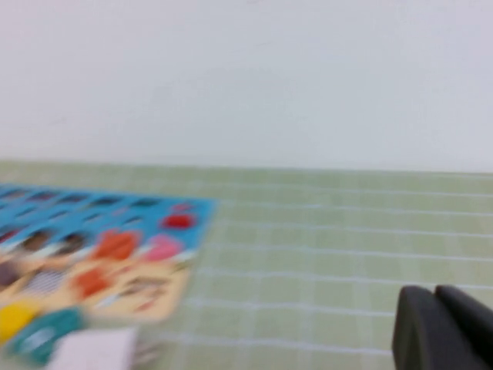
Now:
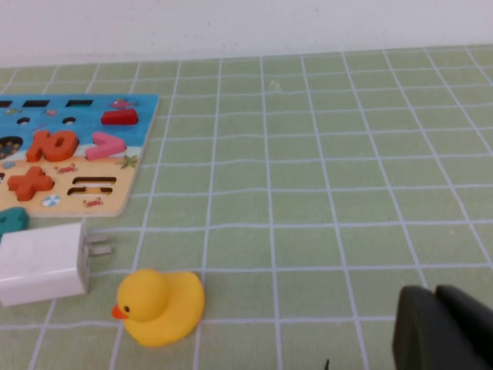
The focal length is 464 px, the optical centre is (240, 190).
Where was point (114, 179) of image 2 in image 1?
[166, 282]
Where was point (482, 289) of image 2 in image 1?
out of view
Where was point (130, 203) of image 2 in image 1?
[178, 308]
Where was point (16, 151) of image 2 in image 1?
[85, 246]
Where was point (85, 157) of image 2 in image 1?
[145, 258]
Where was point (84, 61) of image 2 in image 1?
[156, 161]
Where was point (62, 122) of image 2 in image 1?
[131, 220]
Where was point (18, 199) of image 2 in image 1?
[80, 294]
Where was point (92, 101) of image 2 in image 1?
[157, 202]
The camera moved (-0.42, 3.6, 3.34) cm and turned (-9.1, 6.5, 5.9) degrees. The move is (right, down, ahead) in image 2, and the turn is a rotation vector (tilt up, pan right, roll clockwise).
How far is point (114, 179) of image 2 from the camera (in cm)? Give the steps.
Match in image 1: (166, 282)
Lens distortion: small
Corrected for the turn = (166, 282) rotated by (9.1, -6.5, -5.9) degrees = (119, 218)
Parallax in y = 218 - 179 = 39 px
Pixels from centre = 218 - 190 = 28 px
Depth = (focal length * move down - pixels from centre * move ahead) / parallax = (464 * 3.6 - 28 * 3.34) / 39 = (1670.4 - 93.52) / 39 = 1576.88 / 39 = 40.4 cm
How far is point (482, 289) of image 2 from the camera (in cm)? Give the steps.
Match in image 1: out of view, so can't triangulate
Estimated depth ≈ 32.6 cm
